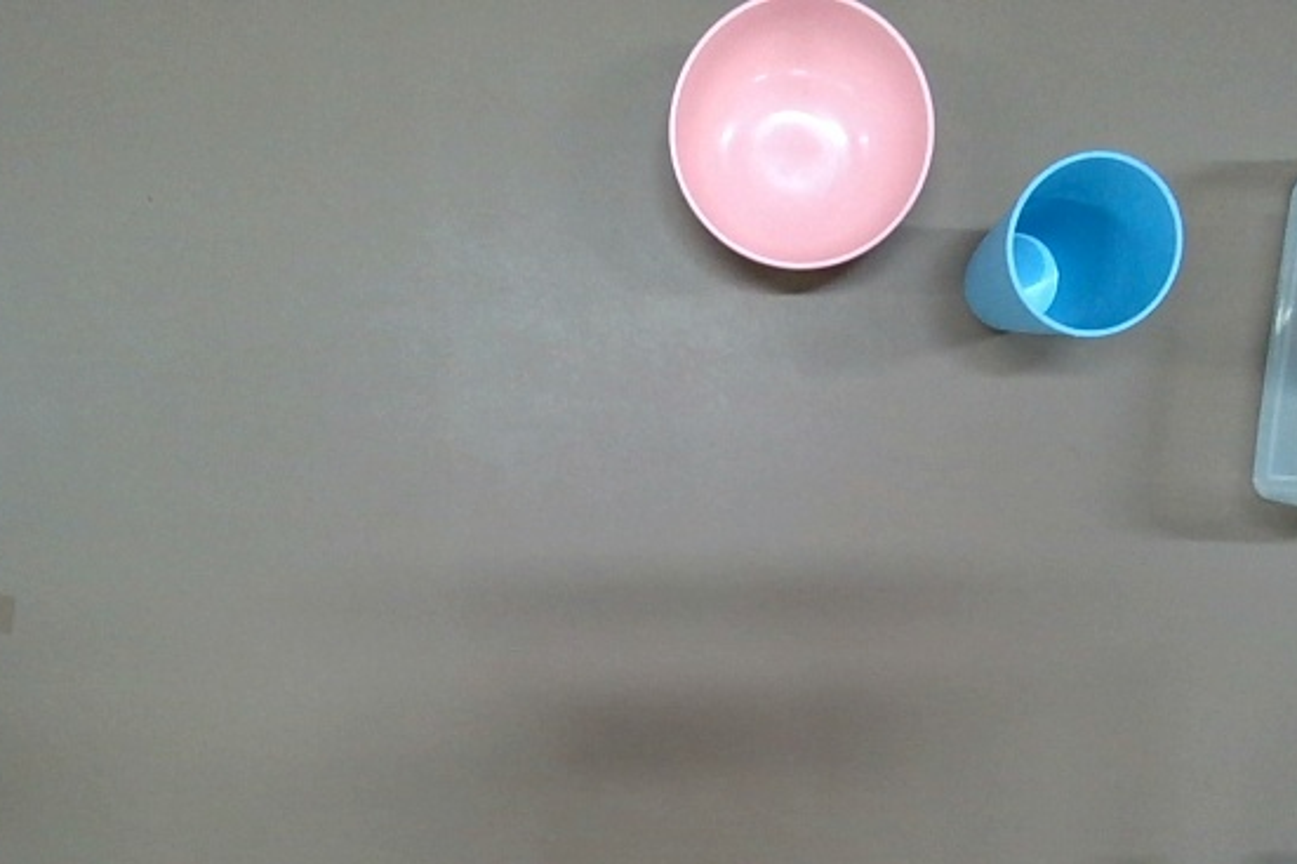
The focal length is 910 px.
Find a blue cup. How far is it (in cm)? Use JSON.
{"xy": [1081, 260], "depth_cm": 49.8}
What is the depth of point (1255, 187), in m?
0.523
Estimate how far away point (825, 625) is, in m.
0.556
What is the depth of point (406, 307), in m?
0.523
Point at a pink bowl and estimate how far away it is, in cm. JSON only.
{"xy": [803, 123], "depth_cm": 50.1}
